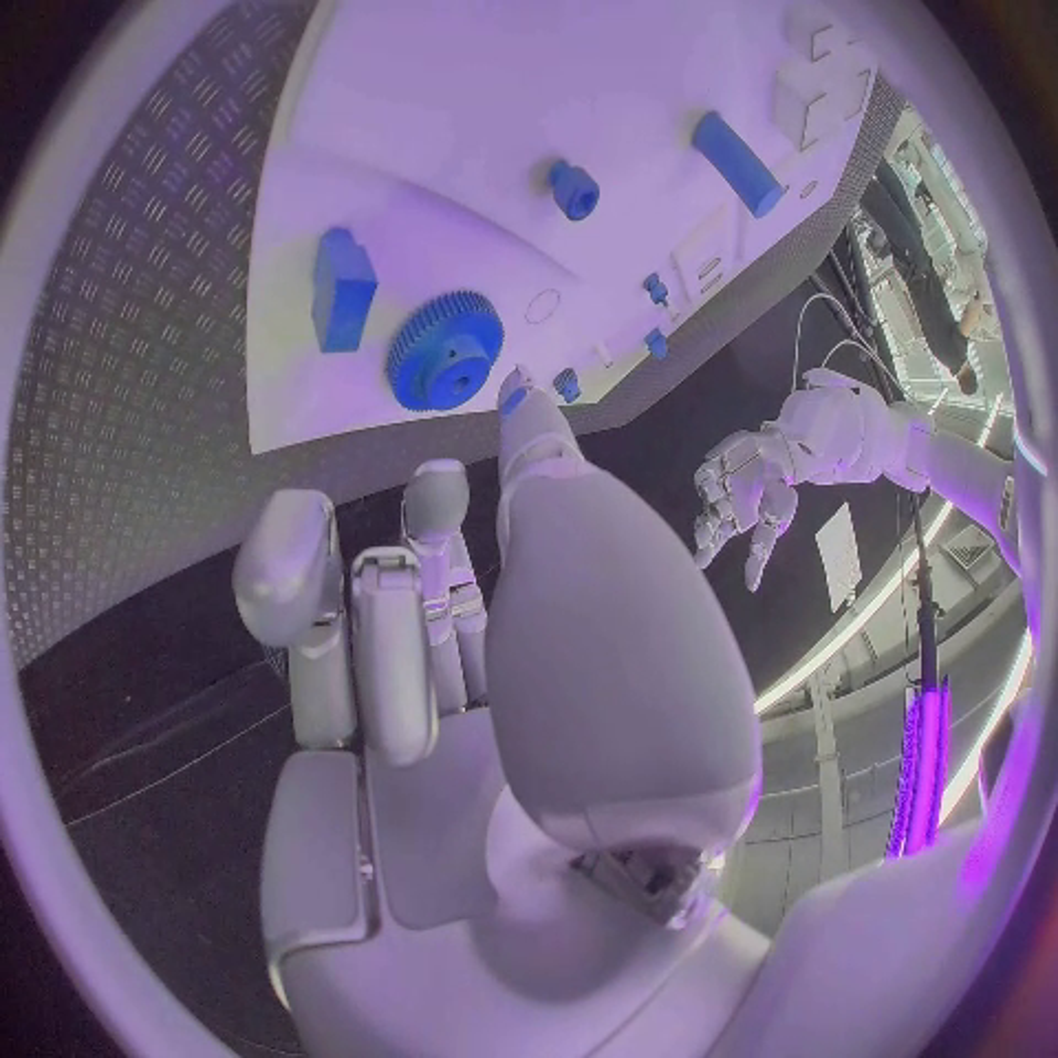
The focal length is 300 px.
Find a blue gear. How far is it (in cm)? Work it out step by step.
Position in the image: (446, 351)
Endpoints: (399, 398), (491, 306)
Size in the image = √((491 − 399)² + (398 − 306)²) = 130 px
Physical size ≈ 5.5 cm
Depth = focal length × physical size ÷ size in the image = 300 × 5.5 ÷ 130 = 12.7 cm
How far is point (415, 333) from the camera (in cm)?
10.9
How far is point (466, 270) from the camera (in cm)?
10.5
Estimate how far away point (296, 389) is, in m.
0.101
